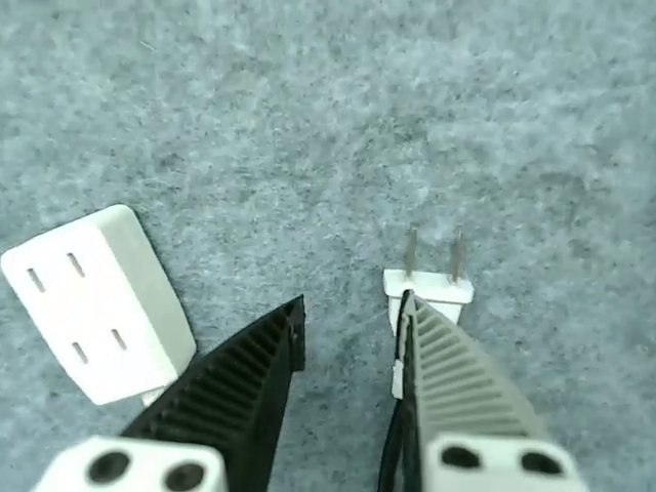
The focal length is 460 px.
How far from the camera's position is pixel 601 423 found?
0.150 meters

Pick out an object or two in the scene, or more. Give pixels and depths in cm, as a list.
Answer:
- white two-prong plug (428, 285): 13.1 cm
- white outlet block (98, 303): 11.8 cm

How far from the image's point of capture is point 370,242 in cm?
13.0

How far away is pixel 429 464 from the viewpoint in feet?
0.235

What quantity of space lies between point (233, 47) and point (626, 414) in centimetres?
16.1

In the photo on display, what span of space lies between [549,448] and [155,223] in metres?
0.108

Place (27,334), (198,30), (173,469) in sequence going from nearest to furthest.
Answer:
(173,469), (198,30), (27,334)

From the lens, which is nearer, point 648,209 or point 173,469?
point 173,469

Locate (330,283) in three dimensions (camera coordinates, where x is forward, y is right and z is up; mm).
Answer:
(135, 1, -11)

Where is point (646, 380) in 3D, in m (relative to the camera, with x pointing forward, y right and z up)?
(0.143, 0.099, -0.042)

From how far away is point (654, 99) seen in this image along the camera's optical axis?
117 mm

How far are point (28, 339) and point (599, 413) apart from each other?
0.591 ft

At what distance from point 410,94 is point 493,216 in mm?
40

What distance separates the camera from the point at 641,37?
11.2 centimetres

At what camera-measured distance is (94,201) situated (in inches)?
5.01

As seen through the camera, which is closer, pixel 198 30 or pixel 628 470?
pixel 198 30

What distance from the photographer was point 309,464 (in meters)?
0.157

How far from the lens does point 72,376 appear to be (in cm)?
12.5
